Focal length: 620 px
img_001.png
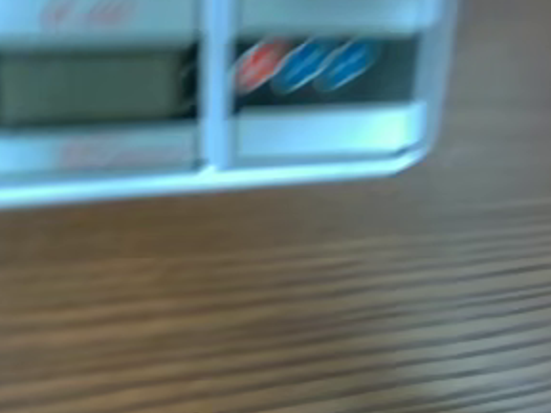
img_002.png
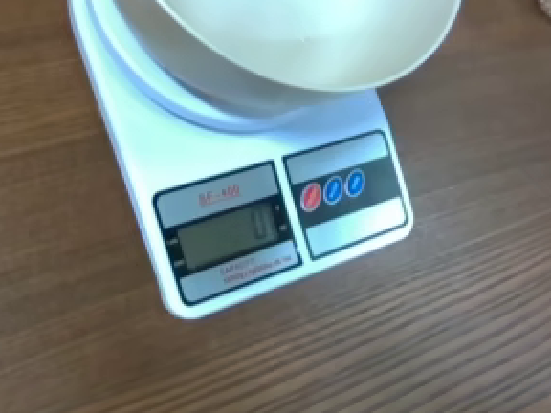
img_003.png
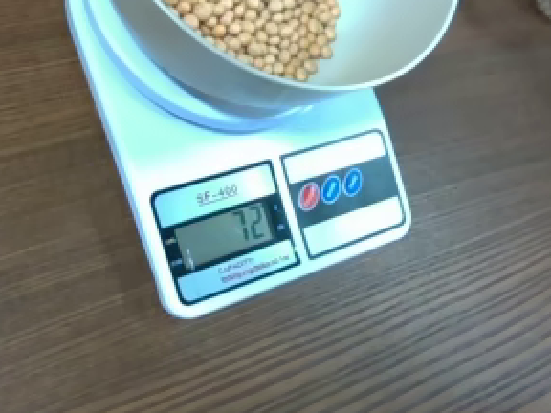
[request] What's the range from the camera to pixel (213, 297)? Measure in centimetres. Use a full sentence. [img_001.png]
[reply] From the lens, pixel (213, 297) is about 21.7 cm away.
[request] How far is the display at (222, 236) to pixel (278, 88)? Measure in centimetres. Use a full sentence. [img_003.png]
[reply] A straight line from the display at (222, 236) to pixel (278, 88) would be 8.9 cm long.
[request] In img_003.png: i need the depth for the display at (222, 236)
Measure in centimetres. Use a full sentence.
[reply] By my estimate, the display at (222, 236) is 29.7 cm from the camera.
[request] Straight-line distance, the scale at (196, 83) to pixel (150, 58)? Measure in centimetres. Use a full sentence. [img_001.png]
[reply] The estimated distance from pixel (150, 58) to the scale at (196, 83) is 1.5 cm.
